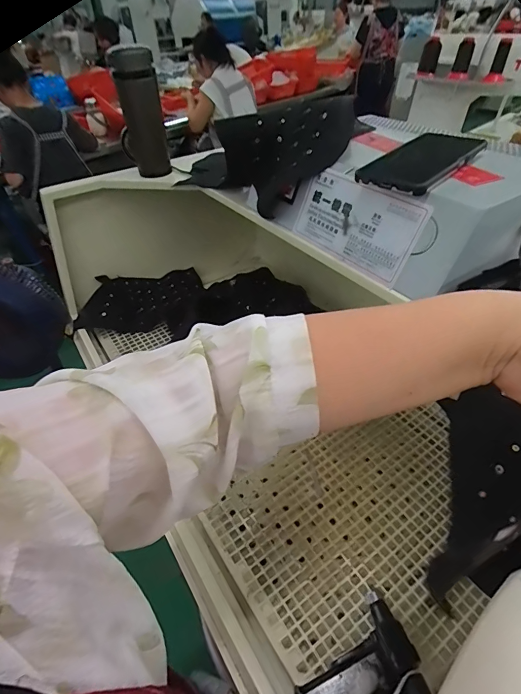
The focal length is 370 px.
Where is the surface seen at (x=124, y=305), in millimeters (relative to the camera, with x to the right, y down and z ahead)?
(-300, -91, 823)

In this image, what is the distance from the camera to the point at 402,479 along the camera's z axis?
1.793 feet

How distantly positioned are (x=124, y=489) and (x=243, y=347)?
10.7 centimetres

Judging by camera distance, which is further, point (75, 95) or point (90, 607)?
point (75, 95)

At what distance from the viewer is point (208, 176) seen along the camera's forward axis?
72.8 centimetres

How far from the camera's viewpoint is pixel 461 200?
35.1cm

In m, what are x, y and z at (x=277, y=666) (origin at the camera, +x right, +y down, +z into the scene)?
(0.019, 0.346, 0.402)

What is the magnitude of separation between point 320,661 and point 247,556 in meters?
0.13

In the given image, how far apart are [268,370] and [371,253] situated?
10.06 inches

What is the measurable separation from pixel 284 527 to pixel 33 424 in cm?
41.1

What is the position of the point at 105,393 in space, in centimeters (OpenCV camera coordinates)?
(-8.5, 2.6, 20.3)

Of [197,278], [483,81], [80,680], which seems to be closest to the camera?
[80,680]

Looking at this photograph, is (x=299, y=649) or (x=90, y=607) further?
(x=299, y=649)

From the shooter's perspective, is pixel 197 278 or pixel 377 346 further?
pixel 197 278

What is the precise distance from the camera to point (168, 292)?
0.89 meters

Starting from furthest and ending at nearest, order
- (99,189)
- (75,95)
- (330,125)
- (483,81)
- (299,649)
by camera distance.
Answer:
(75,95), (483,81), (99,189), (330,125), (299,649)

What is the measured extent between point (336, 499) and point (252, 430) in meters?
0.35

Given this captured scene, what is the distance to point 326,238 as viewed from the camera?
46.7 centimetres

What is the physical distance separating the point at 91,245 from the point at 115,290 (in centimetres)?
11.1

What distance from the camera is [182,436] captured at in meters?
0.21

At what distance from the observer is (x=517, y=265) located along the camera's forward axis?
0.38 m

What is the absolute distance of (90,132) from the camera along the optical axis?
1737mm

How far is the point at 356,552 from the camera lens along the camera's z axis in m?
0.48
